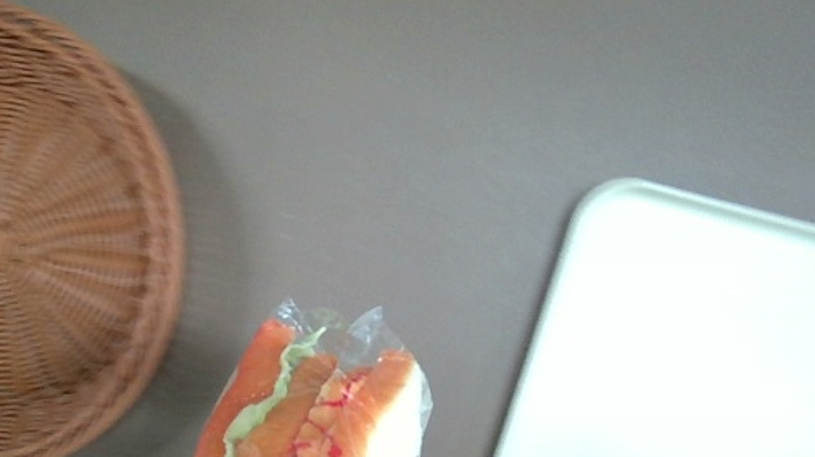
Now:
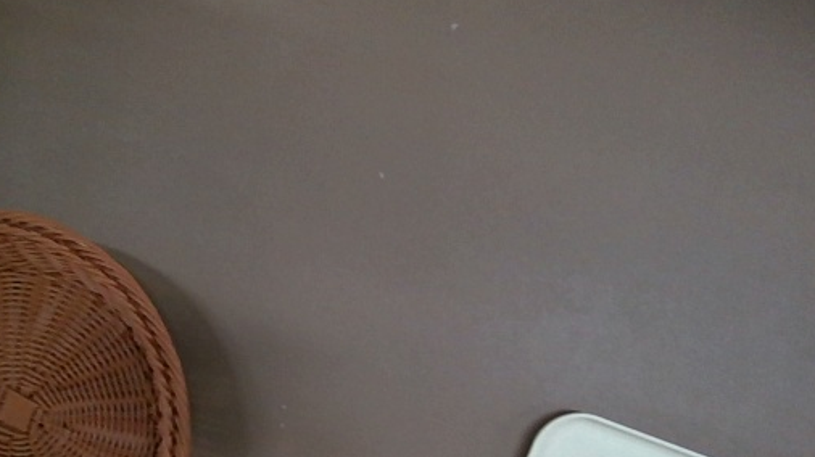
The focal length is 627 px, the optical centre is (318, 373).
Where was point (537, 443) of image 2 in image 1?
[577, 225]
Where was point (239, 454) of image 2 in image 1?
[242, 276]
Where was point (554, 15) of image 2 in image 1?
out of view
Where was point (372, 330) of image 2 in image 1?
[381, 116]
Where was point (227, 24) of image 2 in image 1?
out of view
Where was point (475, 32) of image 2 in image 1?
out of view
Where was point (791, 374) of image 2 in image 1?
out of view
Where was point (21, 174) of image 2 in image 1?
out of view
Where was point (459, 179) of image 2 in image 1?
out of view
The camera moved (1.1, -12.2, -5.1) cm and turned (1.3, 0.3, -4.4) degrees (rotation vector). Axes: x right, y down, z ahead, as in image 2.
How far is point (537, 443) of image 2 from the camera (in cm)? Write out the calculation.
Same point in image 1: (577, 225)
Lens distortion: small
Corrected for the turn = (577, 225) rotated by (-1.3, -0.3, 4.4) degrees = (582, 260)
Parallax in y = 260 - 443 = -183 px
Pixels from centre = 260 - 373 = -113 px
Depth = (focal length * move down - pixels from centre * move ahead) / parallax = (627 * (-12.2) - (-113) * (-5.1)) / (-183) = (-7649.4 - 576.3) / (-183) = -8225.7 / (-183) = 44.9 cm
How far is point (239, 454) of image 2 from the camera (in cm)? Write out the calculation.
Same point in image 1: (242, 276)
Lens distortion: small
Corrected for the turn = (242, 276) rotated by (-1.3, -0.3, 4.4) degrees = (246, 285)
Parallax in y = 285 - 454 = -169 px
Pixels from centre = 285 - 373 = -88 px
Depth = (focal length * move down - pixels from centre * move ahead) / parallax = (627 * (-12.2) - (-88) * (-5.1)) / (-169) = (-7649.4 - 448.8) / (-169) = -8098.2 / (-169) = 47.9 cm
